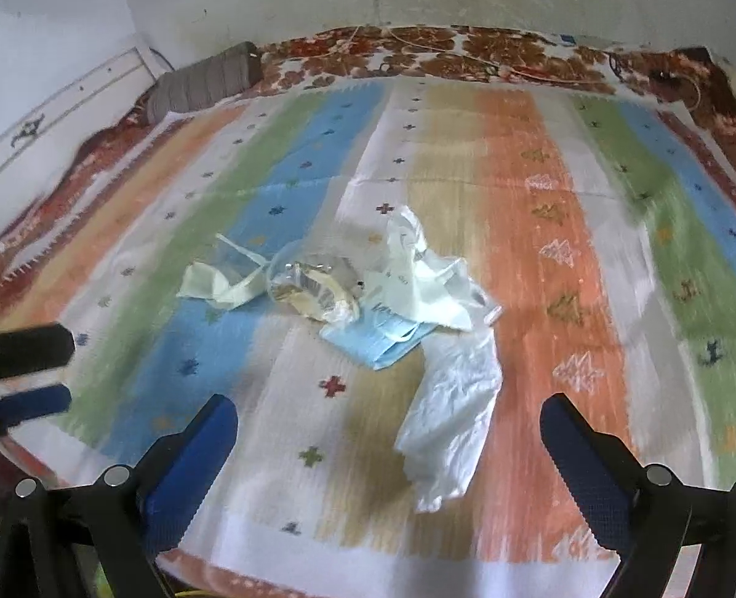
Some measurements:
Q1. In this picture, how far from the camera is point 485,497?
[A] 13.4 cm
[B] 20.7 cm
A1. B

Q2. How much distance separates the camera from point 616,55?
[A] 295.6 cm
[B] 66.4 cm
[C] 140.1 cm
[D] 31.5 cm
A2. B

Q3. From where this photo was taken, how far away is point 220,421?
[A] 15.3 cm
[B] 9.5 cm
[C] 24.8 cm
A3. B

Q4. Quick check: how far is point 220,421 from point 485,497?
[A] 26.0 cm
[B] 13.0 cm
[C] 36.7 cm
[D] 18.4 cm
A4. D

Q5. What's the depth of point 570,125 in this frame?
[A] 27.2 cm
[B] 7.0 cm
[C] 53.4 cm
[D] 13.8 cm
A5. C

